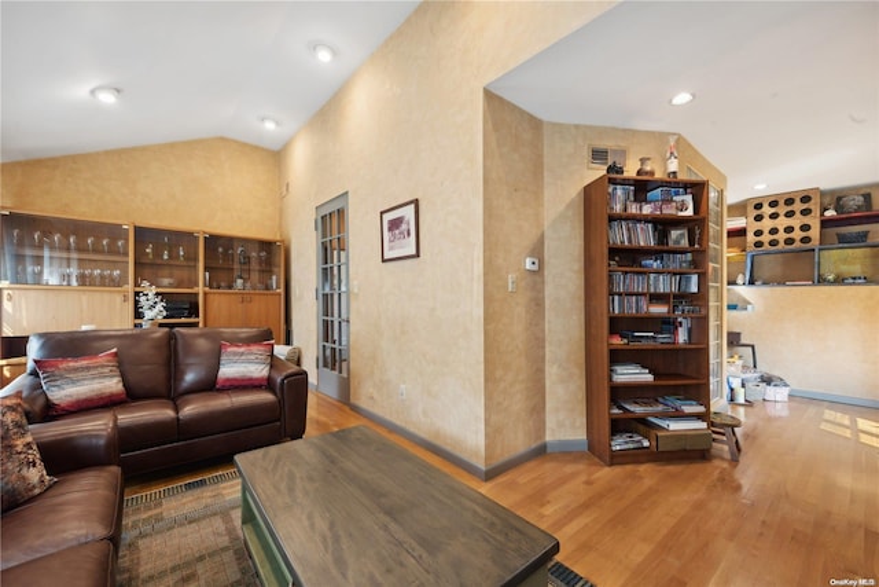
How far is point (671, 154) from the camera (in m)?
2.785
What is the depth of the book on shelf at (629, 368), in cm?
268.4
